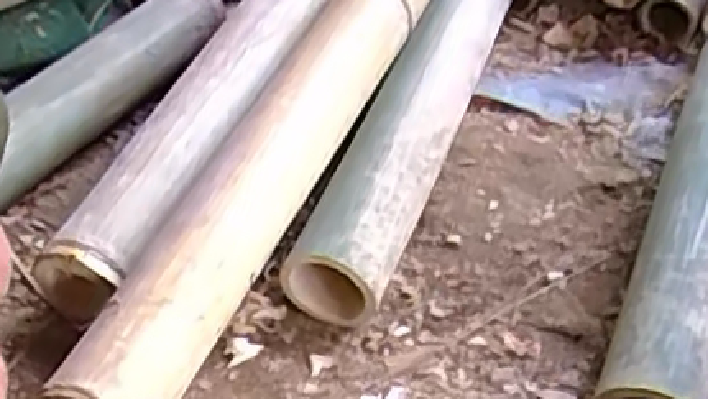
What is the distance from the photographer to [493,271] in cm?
79.4

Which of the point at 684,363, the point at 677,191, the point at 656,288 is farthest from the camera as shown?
the point at 677,191

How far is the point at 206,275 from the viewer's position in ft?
2.184

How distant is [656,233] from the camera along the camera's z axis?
745 millimetres

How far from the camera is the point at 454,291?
0.777 m

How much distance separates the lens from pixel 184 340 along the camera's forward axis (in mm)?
649

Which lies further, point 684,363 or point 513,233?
point 513,233

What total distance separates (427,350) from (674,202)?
220 millimetres

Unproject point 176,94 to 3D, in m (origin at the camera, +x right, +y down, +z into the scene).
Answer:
(-0.148, -0.087, 0.831)

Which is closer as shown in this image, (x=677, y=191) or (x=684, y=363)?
(x=684, y=363)

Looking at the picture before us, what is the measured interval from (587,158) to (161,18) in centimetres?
43.0

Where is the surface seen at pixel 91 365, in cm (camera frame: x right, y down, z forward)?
(-16.2, 10.2, 60.3)

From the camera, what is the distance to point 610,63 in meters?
1.042

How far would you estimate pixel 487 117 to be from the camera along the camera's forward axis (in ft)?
3.154

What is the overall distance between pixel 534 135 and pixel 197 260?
0.395 m

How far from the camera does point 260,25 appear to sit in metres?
0.874

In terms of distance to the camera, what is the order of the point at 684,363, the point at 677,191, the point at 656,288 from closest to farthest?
the point at 684,363
the point at 656,288
the point at 677,191

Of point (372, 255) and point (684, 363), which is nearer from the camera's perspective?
point (684, 363)

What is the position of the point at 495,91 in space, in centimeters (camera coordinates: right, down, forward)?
(14.0, -10.7, 99.3)

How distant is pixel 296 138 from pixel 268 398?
0.199 m

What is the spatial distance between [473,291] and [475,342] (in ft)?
0.174

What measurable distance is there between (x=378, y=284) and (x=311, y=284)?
0.050 metres

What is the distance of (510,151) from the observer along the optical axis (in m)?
0.916
